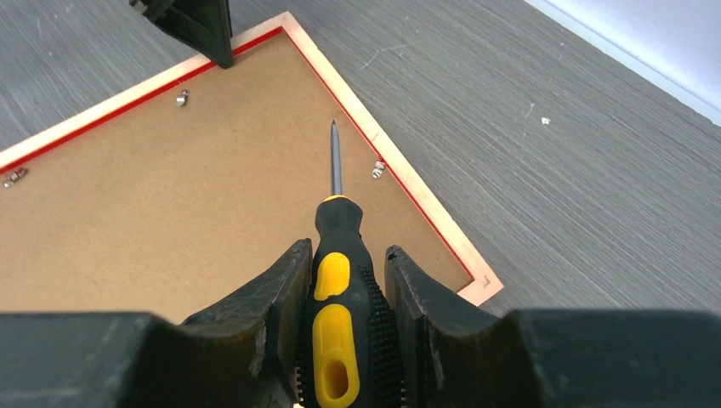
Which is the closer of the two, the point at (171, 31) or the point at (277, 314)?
point at (277, 314)

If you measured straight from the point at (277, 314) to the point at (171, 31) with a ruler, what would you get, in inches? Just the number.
12.7

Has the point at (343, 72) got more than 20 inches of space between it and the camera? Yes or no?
No.

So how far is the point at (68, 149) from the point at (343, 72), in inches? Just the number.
10.6

